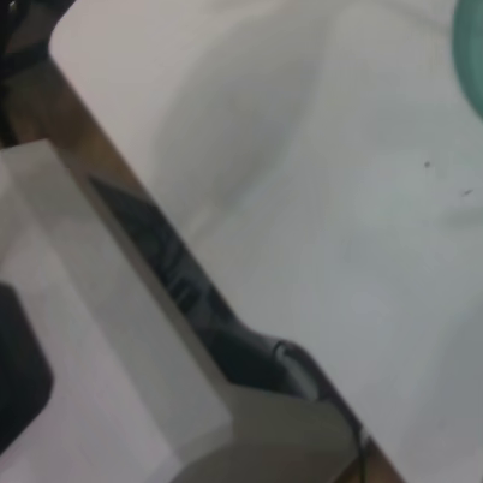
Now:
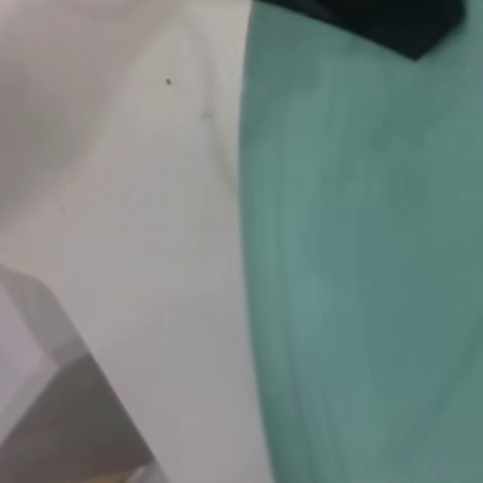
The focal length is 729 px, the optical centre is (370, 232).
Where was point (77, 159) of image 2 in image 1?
[331, 235]
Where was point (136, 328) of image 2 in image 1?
[400, 385]
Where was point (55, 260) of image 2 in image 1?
[311, 324]
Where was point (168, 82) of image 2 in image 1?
[424, 168]
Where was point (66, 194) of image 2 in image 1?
[321, 265]
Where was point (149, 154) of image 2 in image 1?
[407, 229]
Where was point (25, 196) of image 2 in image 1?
[277, 268]
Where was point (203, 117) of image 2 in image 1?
[462, 196]
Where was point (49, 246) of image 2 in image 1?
[304, 312]
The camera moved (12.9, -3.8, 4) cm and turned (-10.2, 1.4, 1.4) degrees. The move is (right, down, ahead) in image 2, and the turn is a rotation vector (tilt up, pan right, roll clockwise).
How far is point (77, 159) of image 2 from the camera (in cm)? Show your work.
In image 1: (331, 235)
Lens distortion: small
With the camera's turn undone = (331, 235) rotated by (10.2, -1.4, -1.4) degrees = (311, 105)
Disparity in x = 311 − 77 = 234 px
Pixels from centre = 311 − 370 = -59 px
Depth = (focal length × move right − pixels from centre × move ahead) ÷ disparity = (729 × 12.9 − (-59) × 4) ÷ 234 = (9404.1 − (-236)) ÷ 234 = 9640.1 ÷ 234 = 41.2 cm
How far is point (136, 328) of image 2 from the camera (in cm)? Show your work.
In image 1: (400, 385)
Lens distortion: small
With the camera's turn undone = (400, 385) rotated by (10.2, -1.4, -1.4) degrees = (384, 252)
Disparity in x = 384 − 136 = 248 px
Pixels from centre = 384 − 370 = 14 px
Depth = (focal length × move right − pixels from centre × move ahead) ÷ disparity = (729 × 12.9 − 14 × 4) ÷ 248 = (9404.1 − 56) ÷ 248 = 9348.1 ÷ 248 = 37.7 cm
